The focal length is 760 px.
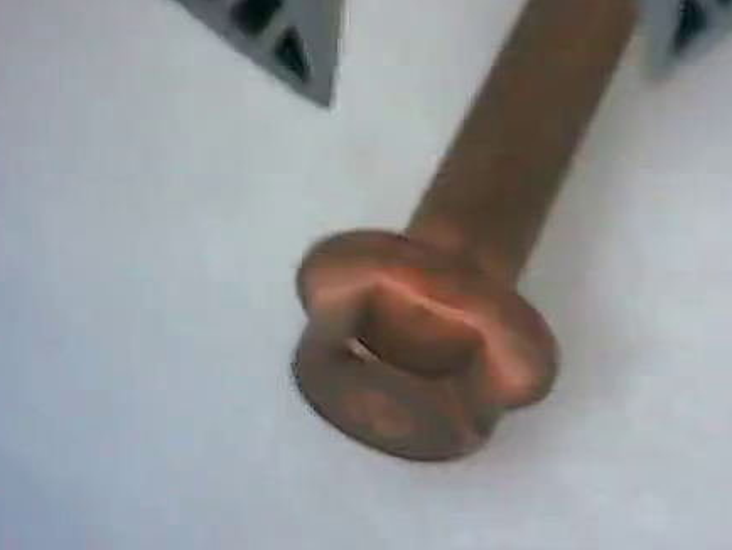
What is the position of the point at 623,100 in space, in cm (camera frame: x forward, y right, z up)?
(15.4, 5.3, 3.6)

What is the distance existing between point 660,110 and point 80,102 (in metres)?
0.118

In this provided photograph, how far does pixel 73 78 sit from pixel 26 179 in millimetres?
25

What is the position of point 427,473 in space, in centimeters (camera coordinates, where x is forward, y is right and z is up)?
(20.0, 1.6, -5.1)

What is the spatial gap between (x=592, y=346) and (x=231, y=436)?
0.091 m

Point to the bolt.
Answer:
[425,348]

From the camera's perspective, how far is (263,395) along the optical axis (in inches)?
7.37

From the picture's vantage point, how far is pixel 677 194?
0.540 feet

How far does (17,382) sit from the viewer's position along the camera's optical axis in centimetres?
18.2

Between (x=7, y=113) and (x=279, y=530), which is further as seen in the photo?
(x=279, y=530)

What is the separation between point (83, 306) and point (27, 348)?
0.057 feet

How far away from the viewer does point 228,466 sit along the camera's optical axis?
197mm

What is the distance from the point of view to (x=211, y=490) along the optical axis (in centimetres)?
20.1

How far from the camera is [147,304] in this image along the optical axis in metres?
0.174

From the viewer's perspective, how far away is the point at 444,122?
0.156 m

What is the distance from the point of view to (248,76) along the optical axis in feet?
0.493
